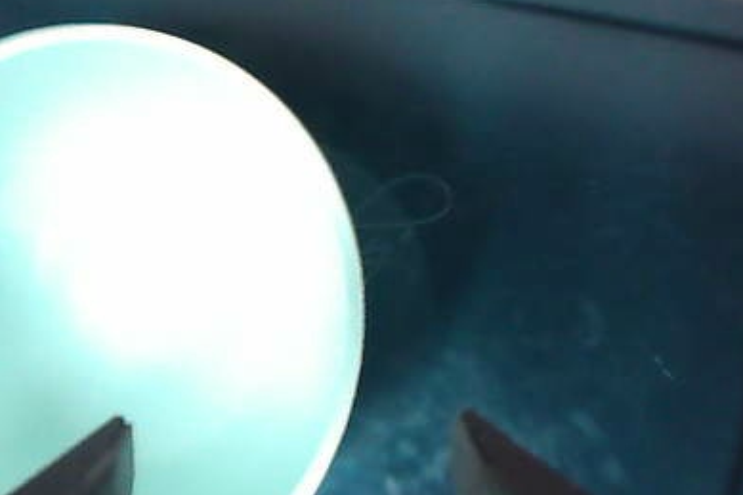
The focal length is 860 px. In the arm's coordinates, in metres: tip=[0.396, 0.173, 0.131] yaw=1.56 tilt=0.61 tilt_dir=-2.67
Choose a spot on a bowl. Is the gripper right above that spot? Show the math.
Bowl: pixel (84, 318)
Where the gripper would land: (351, 431)
Offset right in the image ≈ -0.081 m
Offset up in the image ≈ 0.024 m
Image right, in the arm's axes = (cos(yaw), sin(yaw)) = (cos(1.56), sin(1.56)) = (0.011, 1.000)
Image up, in the arm's axes = (-sin(yaw), cos(yaw)) = (-1.000, 0.011)
Move = offset right * image right + offset up * image up = -0.081 * (0.011, 1.000) + 0.024 * (-1.000, 0.011) = (-0.025, -0.081) m
Goal = tip + move = (0.396, 0.173) + (-0.025, -0.081) = (0.371, 0.092) m
Length of the move = sqrt((-0.025)^2 + (-0.081)^2) = 0.085 m
Lined up (within 0.02 m)? 0.085 >= 0.02, so no
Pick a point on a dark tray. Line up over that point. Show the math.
Dark tray: pixel (579, 318)
Where the gripper would land: (351, 431)
Offset right in the image ≈ 0.042 m
Offset up in the image ≈ 0.024 m
Image right, in the arm's axes = (cos(yaw), sin(yaw)) = (cos(1.56), sin(1.56)) = (0.011, 1.000)
Image up, in the arm's axes = (-sin(yaw), cos(yaw)) = (-1.000, 0.011)
Move = offset right * image right + offset up * image up = 0.042 * (0.011, 1.000) + 0.024 * (-1.000, 0.011) = (-0.024, 0.042) m
Goal = tip + move = (0.396, 0.173) + (-0.024, 0.042) = (0.372, 0.215) m
Length of the move = sqrt((-0.024)^2 + 0.042^2) = 0.048 m
Lined up before moving (within 0.02 m)? 0.048 >= 0.02, so no
